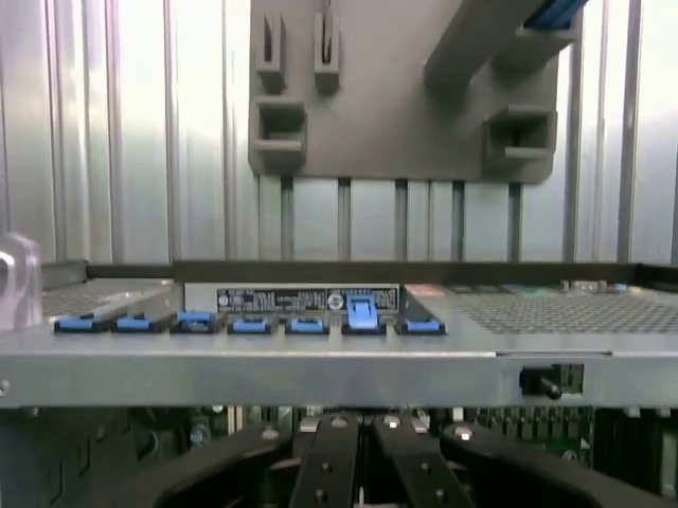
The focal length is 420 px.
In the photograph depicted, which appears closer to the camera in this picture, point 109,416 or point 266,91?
point 109,416

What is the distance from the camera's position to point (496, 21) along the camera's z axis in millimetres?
192

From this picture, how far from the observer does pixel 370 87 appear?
282 mm

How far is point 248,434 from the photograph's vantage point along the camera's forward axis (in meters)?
0.101

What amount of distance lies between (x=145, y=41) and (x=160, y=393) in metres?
0.256

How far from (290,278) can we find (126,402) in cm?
15.9

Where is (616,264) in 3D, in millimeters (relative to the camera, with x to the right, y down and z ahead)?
(187, 3, 278)

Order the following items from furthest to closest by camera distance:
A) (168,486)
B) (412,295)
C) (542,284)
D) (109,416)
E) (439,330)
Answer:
(542,284), (412,295), (109,416), (439,330), (168,486)

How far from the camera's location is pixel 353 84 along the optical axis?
0.923ft

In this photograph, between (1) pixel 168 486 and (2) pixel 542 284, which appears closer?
(1) pixel 168 486

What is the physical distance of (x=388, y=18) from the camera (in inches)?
10.97

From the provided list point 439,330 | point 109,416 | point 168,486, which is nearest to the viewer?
point 168,486

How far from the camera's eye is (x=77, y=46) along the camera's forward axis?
0.913 feet

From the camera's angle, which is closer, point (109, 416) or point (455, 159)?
point (109, 416)

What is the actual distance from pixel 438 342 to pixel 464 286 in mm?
145

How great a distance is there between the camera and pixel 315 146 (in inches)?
11.17

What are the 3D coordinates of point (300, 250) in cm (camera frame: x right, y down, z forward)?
(-2.6, -0.6, 29.2)

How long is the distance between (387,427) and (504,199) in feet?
0.747

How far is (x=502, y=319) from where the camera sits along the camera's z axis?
175 mm

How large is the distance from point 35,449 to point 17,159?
0.219m

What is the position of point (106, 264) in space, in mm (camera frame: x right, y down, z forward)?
(-161, 4, 288)

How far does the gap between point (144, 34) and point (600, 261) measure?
1.162 ft

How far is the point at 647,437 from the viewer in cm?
28.1
